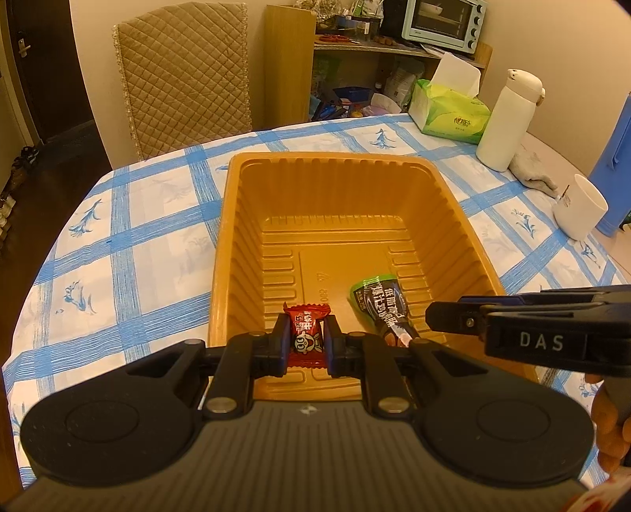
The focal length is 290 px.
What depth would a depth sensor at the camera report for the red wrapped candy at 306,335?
0.136 meters
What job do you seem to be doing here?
Picking up or placing wrapped snacks
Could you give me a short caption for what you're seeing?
Gripper reaching for snacks on a dining table
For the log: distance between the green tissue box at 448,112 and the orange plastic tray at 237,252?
0.440 meters
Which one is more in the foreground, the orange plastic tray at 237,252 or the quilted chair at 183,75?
The orange plastic tray
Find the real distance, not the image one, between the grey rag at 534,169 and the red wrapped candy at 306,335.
0.520 meters
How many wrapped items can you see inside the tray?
Two
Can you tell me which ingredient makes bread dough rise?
Yeast
